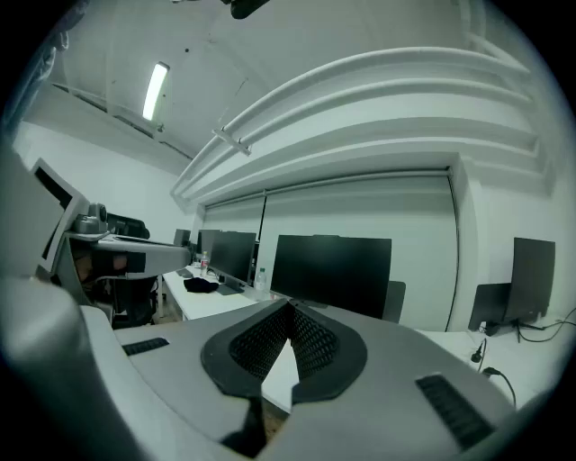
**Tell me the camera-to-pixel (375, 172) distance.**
904 mm

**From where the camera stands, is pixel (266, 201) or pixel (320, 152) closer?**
pixel (320, 152)

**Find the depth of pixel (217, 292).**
822 mm

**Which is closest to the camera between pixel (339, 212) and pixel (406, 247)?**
pixel (406, 247)

